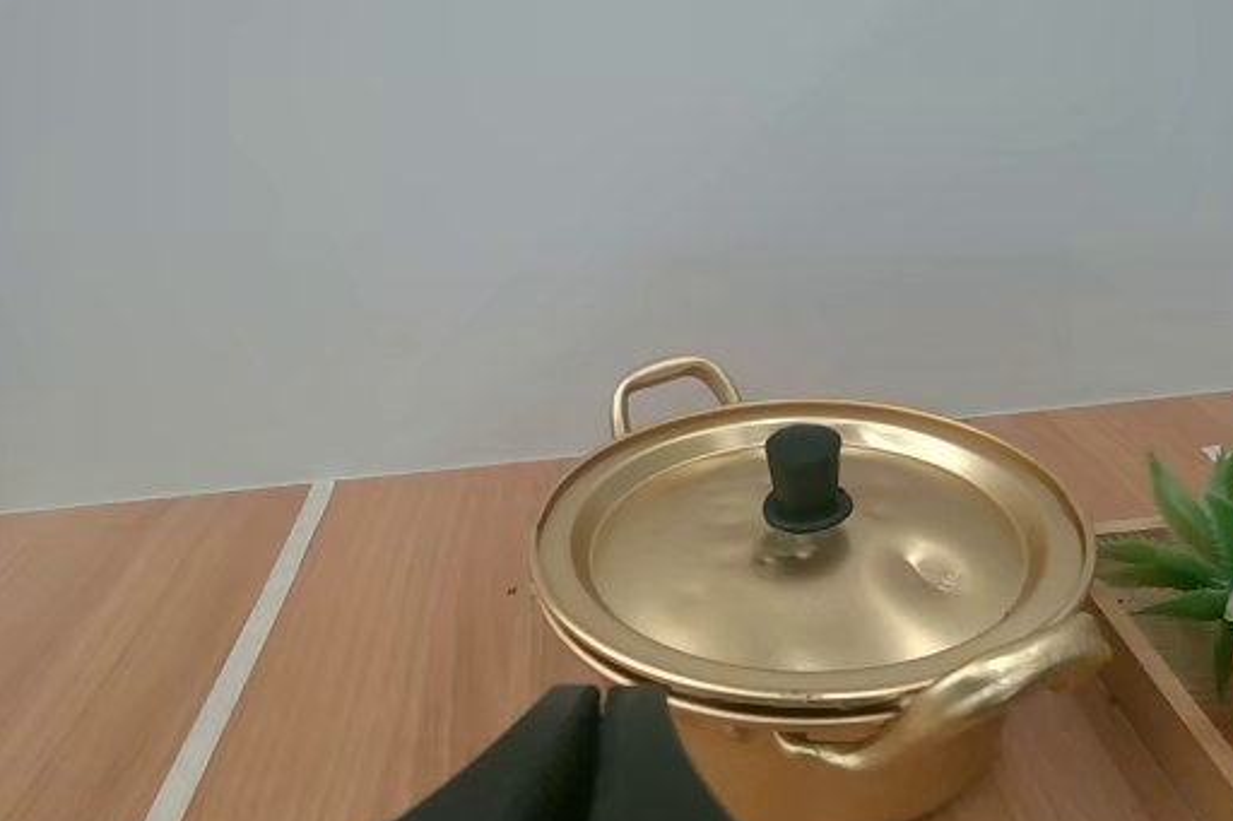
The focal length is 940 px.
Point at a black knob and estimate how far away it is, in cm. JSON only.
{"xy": [805, 501], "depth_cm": 27.9}
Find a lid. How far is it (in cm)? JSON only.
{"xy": [827, 554], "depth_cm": 27.1}
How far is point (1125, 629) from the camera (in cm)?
31.3
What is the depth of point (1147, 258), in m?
0.475
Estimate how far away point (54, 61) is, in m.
0.375
